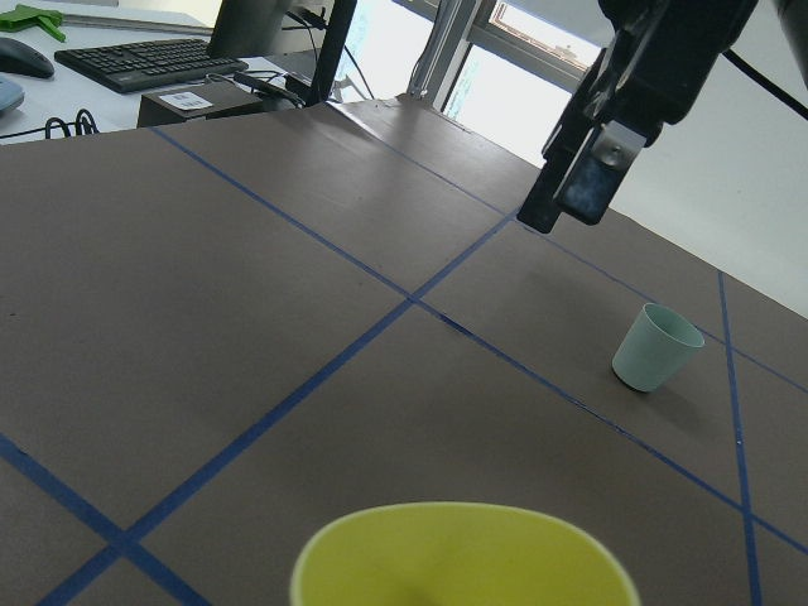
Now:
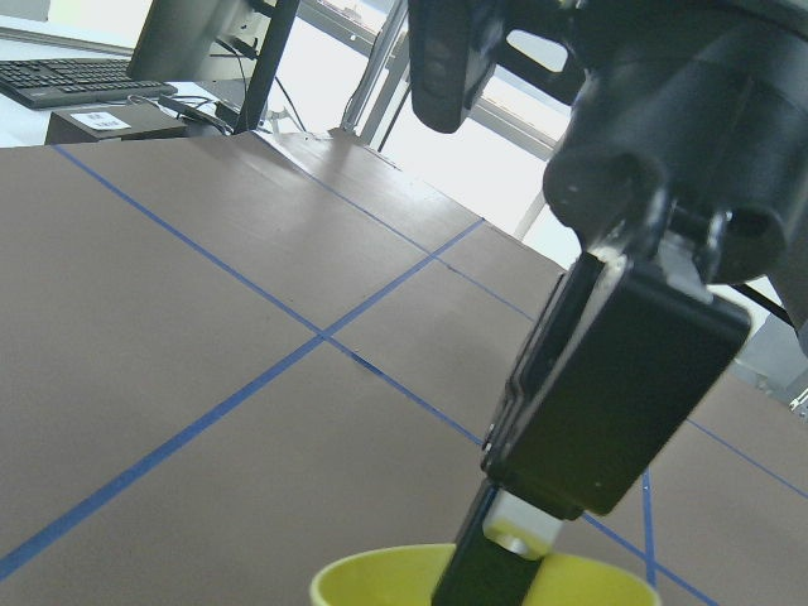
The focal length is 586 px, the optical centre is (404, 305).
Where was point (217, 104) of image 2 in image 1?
[287, 77]
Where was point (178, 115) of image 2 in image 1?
[252, 90]
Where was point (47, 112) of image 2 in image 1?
[136, 96]
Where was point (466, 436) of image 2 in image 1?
[556, 392]
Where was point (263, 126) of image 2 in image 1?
[332, 97]
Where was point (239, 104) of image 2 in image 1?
[308, 75]
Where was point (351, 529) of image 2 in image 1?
[458, 478]
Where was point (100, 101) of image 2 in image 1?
[179, 82]
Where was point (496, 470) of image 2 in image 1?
moved
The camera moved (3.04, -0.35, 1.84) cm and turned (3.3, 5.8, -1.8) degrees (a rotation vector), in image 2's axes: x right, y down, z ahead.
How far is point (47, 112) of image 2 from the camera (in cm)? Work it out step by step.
In image 1: (136, 96)
Lens distortion: small
With the camera's turn undone = (136, 96) rotated by (-3.3, -5.8, 1.8) degrees = (73, 114)
Shift in x = 73 - 47 = 26 px
Pixels from centre = 73 - 404 = -331 px
Depth = (focal length * move right - pixels from centre * move ahead) / shift = (586 * 3.04 - (-331) * 1.84) / 26 = (1781.44 - (-609.04)) / 26 = 2390.48 / 26 = 91.9 cm
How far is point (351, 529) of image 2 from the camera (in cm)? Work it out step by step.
In image 1: (458, 478)
Lens distortion: small
With the camera's turn undone = (458, 478) rotated by (-3.3, -5.8, 1.8) degrees = (393, 515)
Shift in x = 393 - 351 = 42 px
Pixels from centre = 393 - 404 = -11 px
Depth = (focal length * move right - pixels from centre * move ahead) / shift = (586 * 3.04 - (-11) * 1.84) / 42 = (1781.44 - (-20.24)) / 42 = 1801.68 / 42 = 42.9 cm
